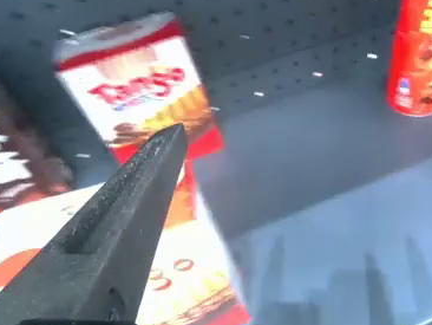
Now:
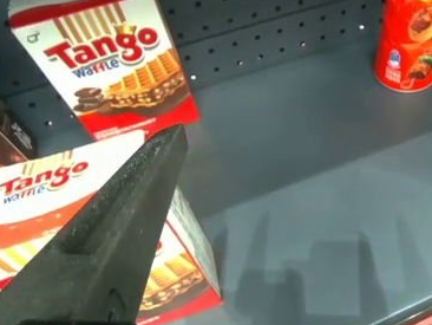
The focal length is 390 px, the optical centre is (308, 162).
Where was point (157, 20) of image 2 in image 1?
[186, 59]
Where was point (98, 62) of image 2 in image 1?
[134, 98]
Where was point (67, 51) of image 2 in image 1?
[107, 90]
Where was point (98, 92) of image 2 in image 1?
[133, 126]
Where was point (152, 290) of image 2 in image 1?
[188, 305]
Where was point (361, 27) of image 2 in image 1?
[373, 57]
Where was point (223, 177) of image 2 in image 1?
[247, 202]
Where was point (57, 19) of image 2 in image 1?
[97, 62]
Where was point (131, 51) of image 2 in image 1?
[163, 88]
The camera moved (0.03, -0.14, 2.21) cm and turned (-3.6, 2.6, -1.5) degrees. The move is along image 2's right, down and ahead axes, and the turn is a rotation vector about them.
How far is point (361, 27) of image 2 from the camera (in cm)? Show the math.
Match in image 1: (373, 57)
Lens distortion: small
Corrected for the turn = (373, 57) rotated by (3.6, -2.6, 1.5) degrees = (359, 33)
Parallax in y = 33 − 27 = 6 px, too small to triangulate
Depth by eye ≈ 44.8 cm
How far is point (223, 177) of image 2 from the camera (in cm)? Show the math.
Match in image 1: (247, 202)
Lens distortion: small
Corrected for the turn = (247, 202) rotated by (3.6, -2.6, 1.5) degrees = (228, 176)
Parallax in x = 228 − 223 = 5 px, too small to triangulate
Depth by eye ≈ 34.4 cm
